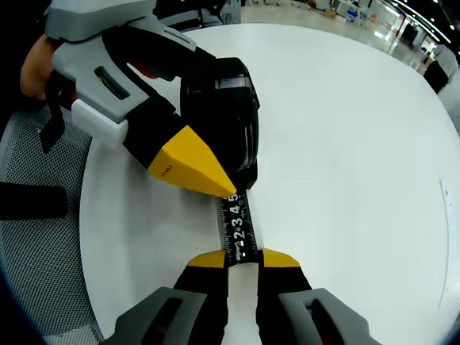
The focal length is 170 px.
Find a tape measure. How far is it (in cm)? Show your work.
Pixel: (235, 224)
Endpoints: (220, 231), (252, 225)
Apparent span = √((252 − 220)² + (231 − 225)²) = 33 px
Physical span ≈ 2.4 cm
Distance from the camera = focal length × physical span ÷ apparent span = 170 × 2.4 ÷ 33 = 12.4 cm
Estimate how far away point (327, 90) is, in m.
0.202
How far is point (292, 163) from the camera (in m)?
0.157
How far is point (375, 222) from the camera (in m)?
0.133
